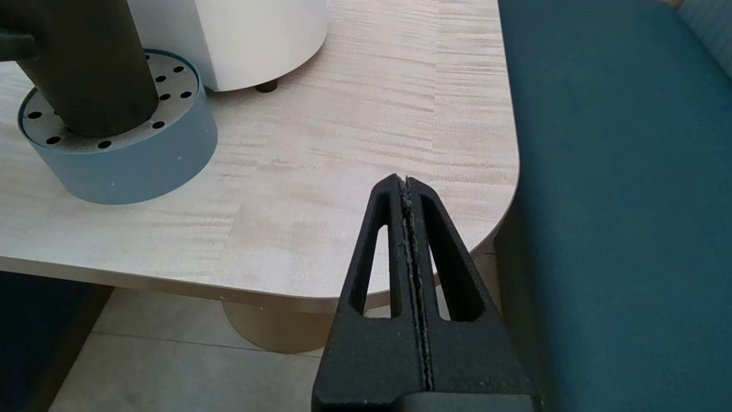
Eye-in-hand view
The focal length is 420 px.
the spot at pixel (544,249) depth from viewpoint: 0.662 meters.
the spot at pixel (279,69) depth from viewpoint: 0.370 meters.
the blue seat at (630,202) depth from viewpoint: 0.711 meters.
the spot at pixel (600,227) depth from viewpoint: 0.676 meters.
the spot at pixel (53,227) depth from viewpoint: 0.290 meters.
